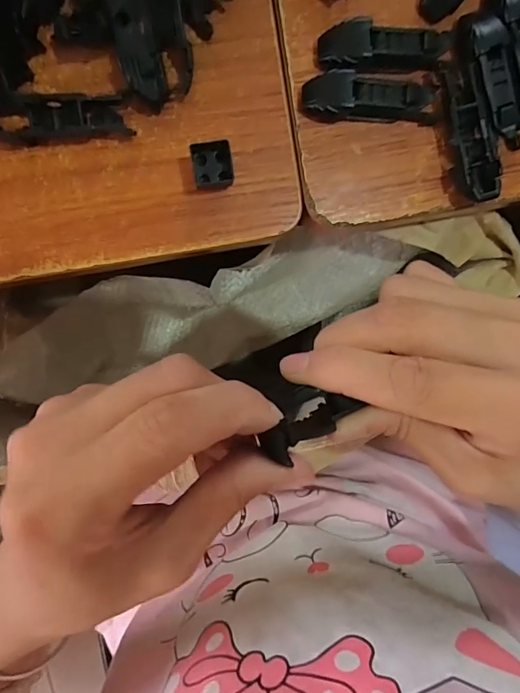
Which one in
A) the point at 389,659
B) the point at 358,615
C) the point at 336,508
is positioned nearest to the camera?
the point at 389,659

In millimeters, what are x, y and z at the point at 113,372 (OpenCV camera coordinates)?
(-116, 20, 346)

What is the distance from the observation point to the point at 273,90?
9.00 inches

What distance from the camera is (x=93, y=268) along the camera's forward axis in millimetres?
232

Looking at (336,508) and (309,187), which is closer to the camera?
(309,187)

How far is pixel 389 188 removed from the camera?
243 mm

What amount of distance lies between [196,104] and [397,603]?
0.27 meters

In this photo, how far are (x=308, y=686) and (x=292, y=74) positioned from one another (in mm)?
280

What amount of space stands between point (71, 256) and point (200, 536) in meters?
0.16

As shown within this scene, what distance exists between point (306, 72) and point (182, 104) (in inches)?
2.62

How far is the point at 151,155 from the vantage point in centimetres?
22.7

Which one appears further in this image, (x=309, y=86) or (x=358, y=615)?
(x=309, y=86)

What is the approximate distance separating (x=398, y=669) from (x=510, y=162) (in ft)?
0.84

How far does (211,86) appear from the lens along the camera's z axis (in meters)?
0.23

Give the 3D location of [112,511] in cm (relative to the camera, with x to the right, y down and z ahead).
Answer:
(-3.7, 4.2, 11.0)

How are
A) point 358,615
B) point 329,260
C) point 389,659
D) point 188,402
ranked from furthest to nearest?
point 329,260 → point 358,615 → point 389,659 → point 188,402

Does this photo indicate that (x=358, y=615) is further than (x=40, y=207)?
No

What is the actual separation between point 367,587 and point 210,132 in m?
0.24

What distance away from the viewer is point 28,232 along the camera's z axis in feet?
0.74

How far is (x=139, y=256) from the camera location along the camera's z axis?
0.765ft

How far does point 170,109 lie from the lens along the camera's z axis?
0.23 m

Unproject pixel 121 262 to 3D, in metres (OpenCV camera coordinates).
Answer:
(-0.074, -0.045, 0.234)

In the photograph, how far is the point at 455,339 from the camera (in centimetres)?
12.9
